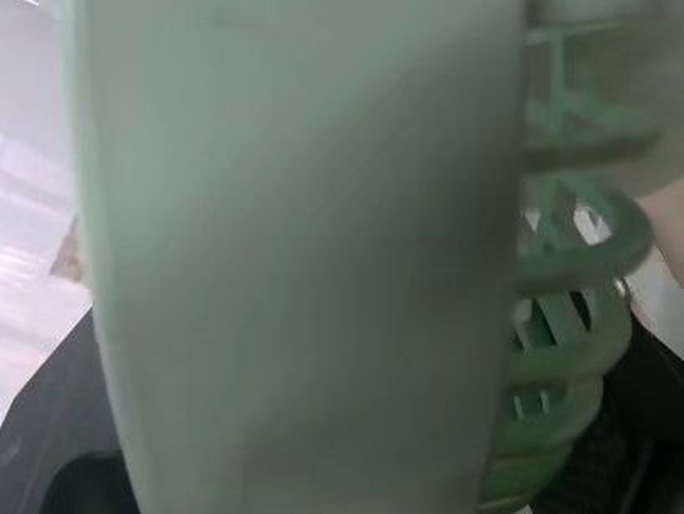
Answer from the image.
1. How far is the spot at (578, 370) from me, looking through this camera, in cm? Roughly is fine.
6 cm
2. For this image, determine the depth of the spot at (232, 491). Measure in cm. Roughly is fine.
6 cm
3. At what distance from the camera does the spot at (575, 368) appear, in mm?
65 mm
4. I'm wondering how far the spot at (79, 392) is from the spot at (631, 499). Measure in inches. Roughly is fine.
2 in
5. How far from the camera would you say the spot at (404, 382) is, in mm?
58 mm
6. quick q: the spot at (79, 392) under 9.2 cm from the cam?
Yes
